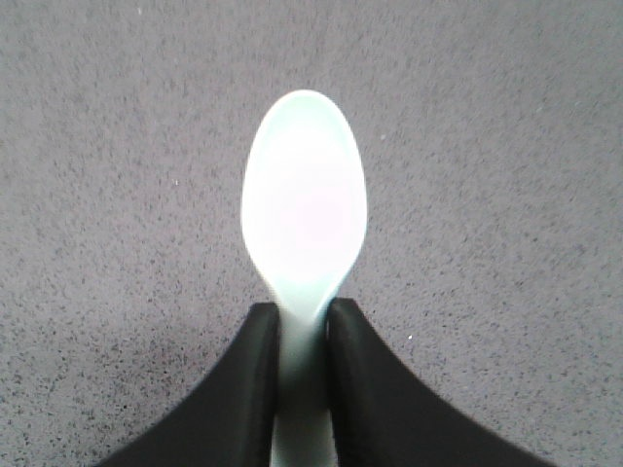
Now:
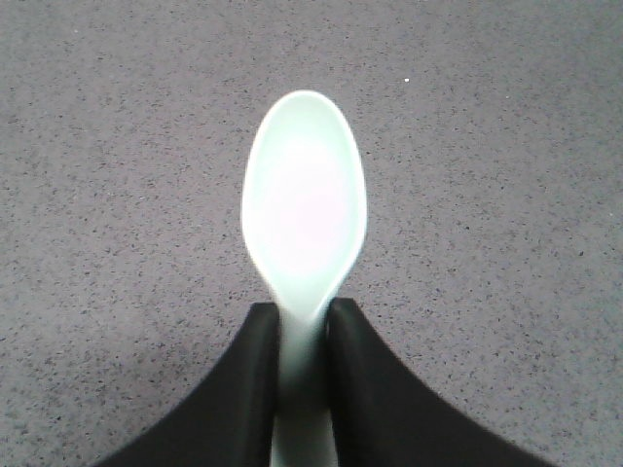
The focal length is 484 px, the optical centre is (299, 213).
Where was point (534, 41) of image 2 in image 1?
[604, 53]
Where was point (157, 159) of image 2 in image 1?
[221, 155]
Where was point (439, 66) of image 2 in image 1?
[506, 74]
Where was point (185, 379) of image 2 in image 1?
hidden
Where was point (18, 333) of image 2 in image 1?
[83, 324]
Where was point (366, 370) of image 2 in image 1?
on the gripper
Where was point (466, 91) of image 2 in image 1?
[534, 102]
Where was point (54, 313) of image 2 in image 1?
[119, 306]
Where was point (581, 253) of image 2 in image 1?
out of view
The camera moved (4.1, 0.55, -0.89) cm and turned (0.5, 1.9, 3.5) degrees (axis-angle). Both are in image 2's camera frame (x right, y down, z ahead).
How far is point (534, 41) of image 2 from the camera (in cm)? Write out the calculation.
Match in image 1: (604, 53)
Lens distortion: small
Without the rotation = (604, 53) rotated by (-0.5, -1.9, -3.5) degrees = (571, 43)
Parallax in x = 571 − 534 = 37 px
Pixels from centre = 571 − 299 = 272 px
Depth = (focal length × move right − pixels from centre × move ahead) / parallax = (484 × 4.1 − 272 × (-0.89)) / 37 = (1984.4 − (-242.08)) / 37 = 2226.48 / 37 = 60.2 cm
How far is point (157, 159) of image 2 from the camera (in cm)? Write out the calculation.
Match in image 1: (221, 155)
Lens distortion: small
Without the rotation = (221, 155) rotated by (-0.5, -1.9, -3.5) degrees = (201, 164)
Parallax in x = 201 − 157 = 44 px
Pixels from centre = 201 − 299 = -98 px
Depth = (focal length × move right − pixels from centre × move ahead) / parallax = (484 × 4.1 − (-98) × (-0.89)) / 44 = (1984.4 − 87.22) / 44 = 1897.18 / 44 = 43.1 cm
